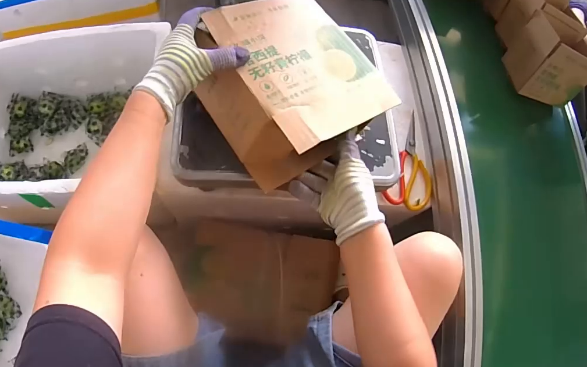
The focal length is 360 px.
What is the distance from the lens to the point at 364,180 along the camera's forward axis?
416mm

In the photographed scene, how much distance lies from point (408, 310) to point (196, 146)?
1.152ft

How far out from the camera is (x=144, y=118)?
1.108ft

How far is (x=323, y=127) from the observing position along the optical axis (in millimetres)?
395

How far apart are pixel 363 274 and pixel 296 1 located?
37.6cm

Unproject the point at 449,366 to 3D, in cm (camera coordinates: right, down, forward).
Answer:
(27.2, 29.4, 49.9)

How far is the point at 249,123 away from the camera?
42.0 centimetres

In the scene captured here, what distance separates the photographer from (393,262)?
382mm

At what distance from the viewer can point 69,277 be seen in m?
0.237

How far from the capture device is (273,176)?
445 millimetres

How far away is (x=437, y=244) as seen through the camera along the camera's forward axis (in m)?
0.440

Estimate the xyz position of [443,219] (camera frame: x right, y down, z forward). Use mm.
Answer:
(264, 58, 583)

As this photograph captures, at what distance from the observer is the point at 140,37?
0.689 meters

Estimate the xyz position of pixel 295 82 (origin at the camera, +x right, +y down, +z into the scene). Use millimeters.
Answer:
(4, -118, 411)
